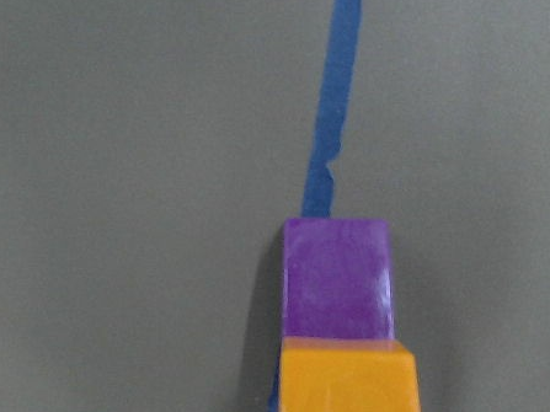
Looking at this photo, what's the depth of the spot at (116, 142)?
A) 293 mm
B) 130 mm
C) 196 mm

C

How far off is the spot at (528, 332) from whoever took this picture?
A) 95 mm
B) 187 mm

B

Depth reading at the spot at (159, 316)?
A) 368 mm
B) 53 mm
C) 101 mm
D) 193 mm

D

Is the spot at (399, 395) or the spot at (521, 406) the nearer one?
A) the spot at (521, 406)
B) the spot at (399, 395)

B

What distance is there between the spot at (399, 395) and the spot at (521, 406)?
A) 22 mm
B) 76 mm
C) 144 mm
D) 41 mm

B

